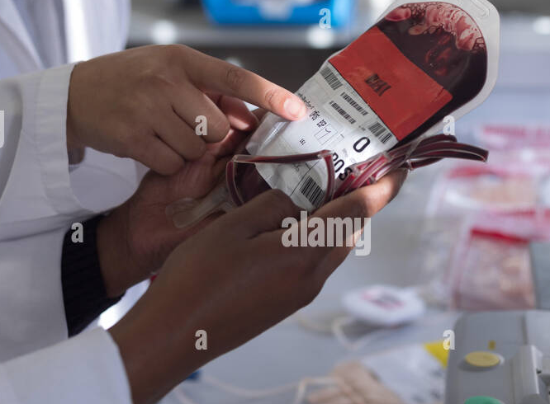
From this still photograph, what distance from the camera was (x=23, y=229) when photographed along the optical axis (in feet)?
3.05

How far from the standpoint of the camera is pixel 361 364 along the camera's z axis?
1172mm

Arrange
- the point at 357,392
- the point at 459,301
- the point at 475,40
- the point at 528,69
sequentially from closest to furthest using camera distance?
the point at 475,40, the point at 357,392, the point at 459,301, the point at 528,69

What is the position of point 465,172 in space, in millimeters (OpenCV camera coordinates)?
(411, -63, 1800)

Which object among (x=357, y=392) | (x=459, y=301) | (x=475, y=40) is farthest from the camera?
(x=459, y=301)

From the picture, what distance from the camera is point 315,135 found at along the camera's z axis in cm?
75

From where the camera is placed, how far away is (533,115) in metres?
2.26

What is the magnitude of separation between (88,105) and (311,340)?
582 millimetres

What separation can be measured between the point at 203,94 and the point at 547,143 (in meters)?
1.27

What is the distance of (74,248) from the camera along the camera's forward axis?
93cm

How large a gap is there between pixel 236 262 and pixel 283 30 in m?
2.63

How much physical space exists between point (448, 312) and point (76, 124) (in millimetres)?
710

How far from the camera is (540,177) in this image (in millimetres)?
1709

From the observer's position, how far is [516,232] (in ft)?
4.56

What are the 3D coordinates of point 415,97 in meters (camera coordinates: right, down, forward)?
(0.13, -0.09, 0.75)

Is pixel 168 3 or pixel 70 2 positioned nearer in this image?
pixel 70 2

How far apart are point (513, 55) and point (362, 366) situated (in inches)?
52.2

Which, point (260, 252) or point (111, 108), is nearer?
point (260, 252)

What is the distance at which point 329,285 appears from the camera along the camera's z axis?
1467mm

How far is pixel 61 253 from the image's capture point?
922 mm

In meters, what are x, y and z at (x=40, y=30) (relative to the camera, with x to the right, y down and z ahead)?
(-0.34, -0.25, 1.25)

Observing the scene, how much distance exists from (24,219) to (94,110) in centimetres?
15

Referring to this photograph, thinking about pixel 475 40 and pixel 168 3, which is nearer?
pixel 475 40
